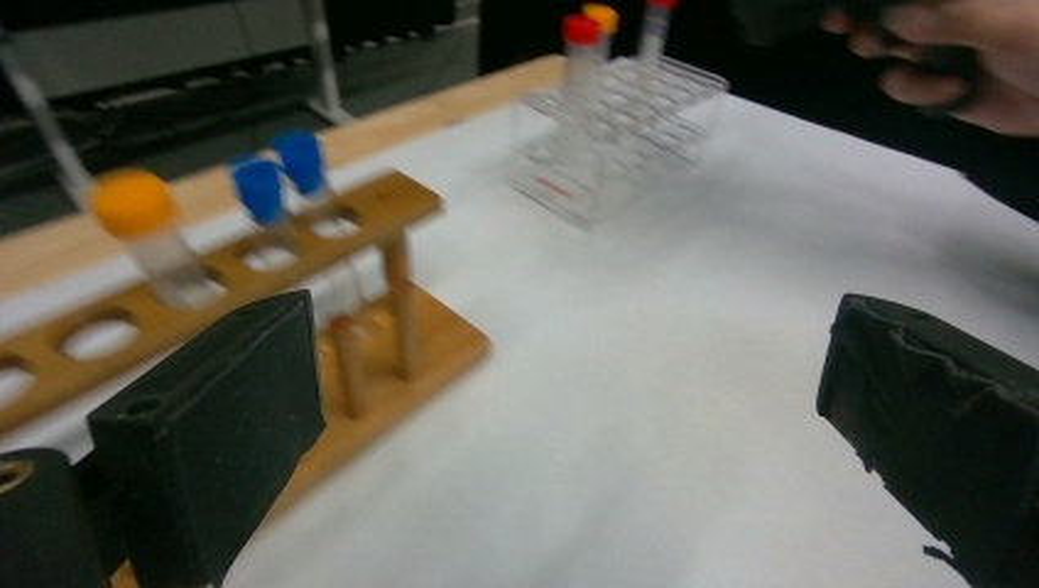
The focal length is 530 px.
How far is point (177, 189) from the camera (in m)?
0.418
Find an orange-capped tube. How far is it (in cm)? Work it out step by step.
Pixel: (131, 199)
Endpoints: (117, 172), (184, 306)
Apparent span = √((184 − 117)² + (306 − 172)²) = 150 px
True span ≈ 4.7 cm
Depth = focal length × true span / apparent span = 530 × 4.7 / 150 = 16.6 cm
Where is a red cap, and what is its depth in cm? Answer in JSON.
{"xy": [581, 30], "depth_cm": 31.5}
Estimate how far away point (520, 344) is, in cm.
29.5
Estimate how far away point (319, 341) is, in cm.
26.6
